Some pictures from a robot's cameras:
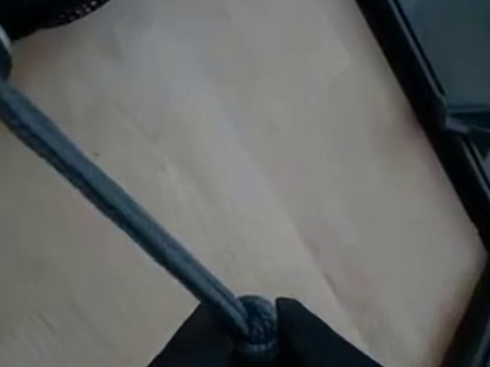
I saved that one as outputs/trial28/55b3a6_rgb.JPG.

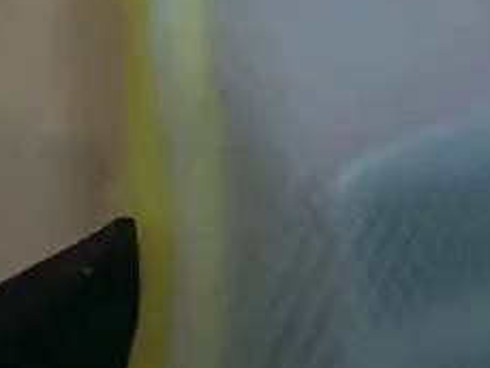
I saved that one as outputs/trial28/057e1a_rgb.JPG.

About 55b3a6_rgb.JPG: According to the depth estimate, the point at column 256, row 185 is 27.4 centimetres from the camera.
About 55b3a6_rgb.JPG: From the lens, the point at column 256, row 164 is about 27.8 centimetres away.
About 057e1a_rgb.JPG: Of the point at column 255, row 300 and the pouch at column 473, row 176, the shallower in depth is the point at column 255, row 300.
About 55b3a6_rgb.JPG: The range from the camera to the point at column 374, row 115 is 36.6 centimetres.
